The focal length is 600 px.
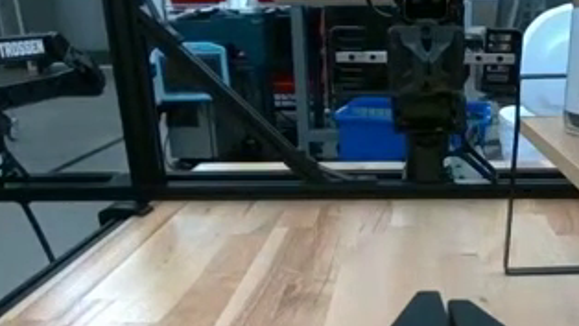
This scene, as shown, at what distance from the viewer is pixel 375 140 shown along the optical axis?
2202 mm

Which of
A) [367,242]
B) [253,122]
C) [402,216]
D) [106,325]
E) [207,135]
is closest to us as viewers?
[106,325]

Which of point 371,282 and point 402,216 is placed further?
point 402,216

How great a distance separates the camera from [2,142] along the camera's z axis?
0.88 m

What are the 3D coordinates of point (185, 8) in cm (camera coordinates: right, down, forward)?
(-45.5, -69.4, 290.4)

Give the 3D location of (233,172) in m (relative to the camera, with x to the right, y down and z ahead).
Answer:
(-0.075, 0.015, 0.866)

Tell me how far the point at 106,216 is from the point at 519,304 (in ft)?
1.67

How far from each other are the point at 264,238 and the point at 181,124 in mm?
2365

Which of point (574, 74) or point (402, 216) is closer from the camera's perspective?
point (574, 74)

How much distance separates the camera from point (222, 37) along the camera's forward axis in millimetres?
2667

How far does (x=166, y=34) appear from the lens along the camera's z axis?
760 mm

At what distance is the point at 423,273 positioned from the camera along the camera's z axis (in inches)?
21.06

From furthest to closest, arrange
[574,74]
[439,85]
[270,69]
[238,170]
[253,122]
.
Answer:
[270,69] > [238,170] > [253,122] > [439,85] > [574,74]

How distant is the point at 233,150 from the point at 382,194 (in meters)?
2.37

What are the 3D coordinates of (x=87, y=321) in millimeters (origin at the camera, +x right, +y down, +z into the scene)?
(-162, 130, 510)

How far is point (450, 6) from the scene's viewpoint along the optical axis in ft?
1.89

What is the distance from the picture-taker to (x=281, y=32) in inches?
113.44

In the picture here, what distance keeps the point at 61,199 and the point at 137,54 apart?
0.23m

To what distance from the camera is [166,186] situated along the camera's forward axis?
81.7 cm

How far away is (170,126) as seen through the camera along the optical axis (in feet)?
9.76

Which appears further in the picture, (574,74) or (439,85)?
(439,85)

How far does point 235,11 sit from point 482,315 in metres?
2.70

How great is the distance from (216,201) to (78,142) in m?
3.81
